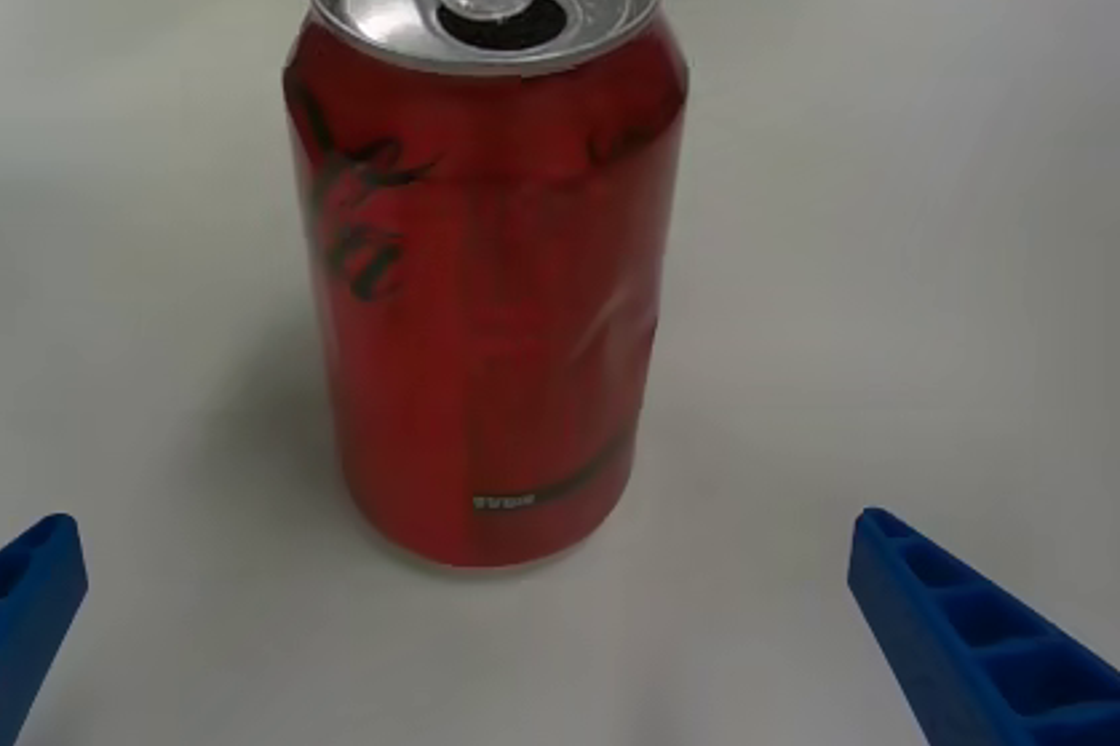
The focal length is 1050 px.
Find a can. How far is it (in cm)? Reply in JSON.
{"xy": [487, 236], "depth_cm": 16.0}
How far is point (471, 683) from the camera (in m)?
0.209
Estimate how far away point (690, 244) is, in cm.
30.6
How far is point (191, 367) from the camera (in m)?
0.272
